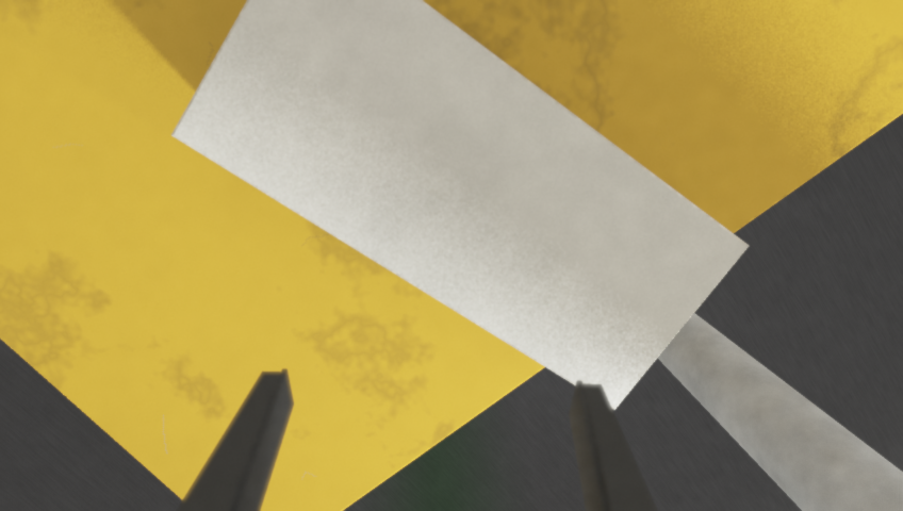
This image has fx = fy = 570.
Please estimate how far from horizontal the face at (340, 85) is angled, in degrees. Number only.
0
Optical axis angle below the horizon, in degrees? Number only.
74
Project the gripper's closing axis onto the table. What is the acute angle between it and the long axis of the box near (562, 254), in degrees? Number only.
32
